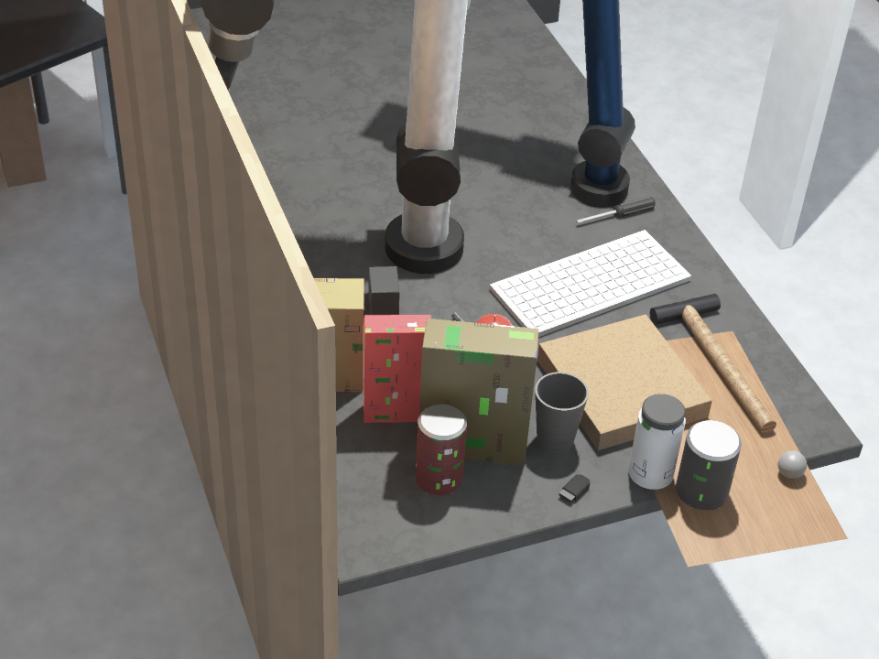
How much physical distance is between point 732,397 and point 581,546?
31.45 inches

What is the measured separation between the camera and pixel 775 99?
3.533 metres

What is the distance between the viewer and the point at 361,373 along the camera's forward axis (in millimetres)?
2213

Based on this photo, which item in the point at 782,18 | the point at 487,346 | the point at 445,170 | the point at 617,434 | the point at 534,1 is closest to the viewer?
the point at 487,346

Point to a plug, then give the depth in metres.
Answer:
[575,488], 2.102 metres

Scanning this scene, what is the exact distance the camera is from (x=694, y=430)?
2.057 metres

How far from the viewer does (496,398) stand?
206.0 cm

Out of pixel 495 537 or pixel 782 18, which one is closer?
pixel 495 537

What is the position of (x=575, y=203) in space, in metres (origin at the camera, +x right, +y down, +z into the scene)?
(0.232, -0.214, 2.588)

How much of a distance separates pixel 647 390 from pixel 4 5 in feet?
6.534

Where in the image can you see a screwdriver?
(625, 209)

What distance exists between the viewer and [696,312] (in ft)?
7.746

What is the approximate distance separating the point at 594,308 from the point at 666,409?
36.0 cm

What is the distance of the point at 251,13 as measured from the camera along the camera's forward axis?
2.068 metres

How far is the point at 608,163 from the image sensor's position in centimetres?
252.0

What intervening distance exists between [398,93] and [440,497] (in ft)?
3.203

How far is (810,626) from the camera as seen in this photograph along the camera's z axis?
2857mm

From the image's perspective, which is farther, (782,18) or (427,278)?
(782,18)

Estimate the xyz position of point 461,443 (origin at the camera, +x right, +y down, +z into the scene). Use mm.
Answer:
(29, 153, 2039)
